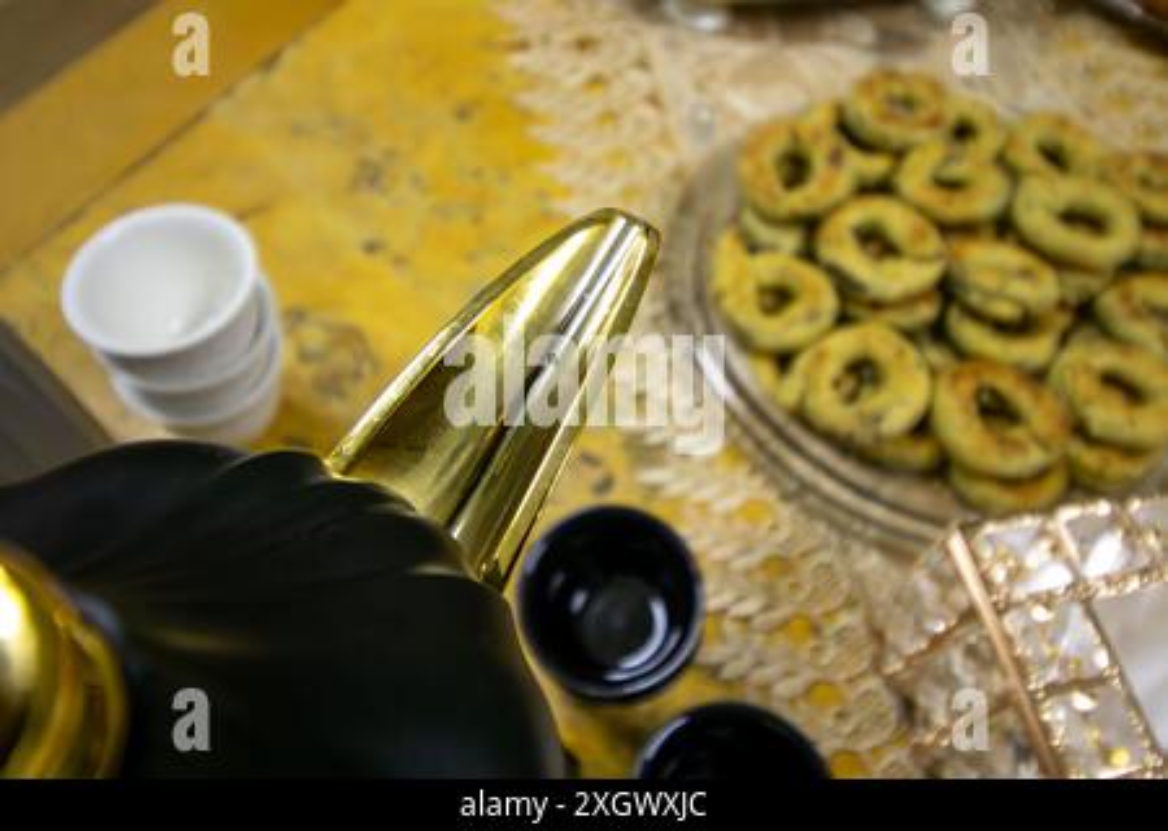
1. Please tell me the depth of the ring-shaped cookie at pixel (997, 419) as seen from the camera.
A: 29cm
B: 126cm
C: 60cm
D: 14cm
C
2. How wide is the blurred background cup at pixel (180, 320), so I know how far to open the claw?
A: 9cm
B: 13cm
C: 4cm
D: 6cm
D
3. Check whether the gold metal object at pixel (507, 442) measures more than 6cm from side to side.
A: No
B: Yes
A
